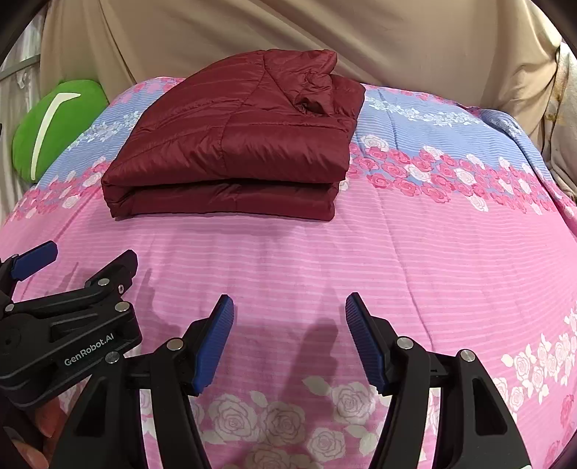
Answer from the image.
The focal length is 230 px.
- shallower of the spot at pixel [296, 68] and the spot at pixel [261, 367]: spot at pixel [261, 367]
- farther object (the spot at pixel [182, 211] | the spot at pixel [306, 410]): spot at pixel [182, 211]
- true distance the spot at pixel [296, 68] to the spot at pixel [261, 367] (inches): 10.3
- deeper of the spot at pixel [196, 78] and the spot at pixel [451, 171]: spot at pixel [451, 171]
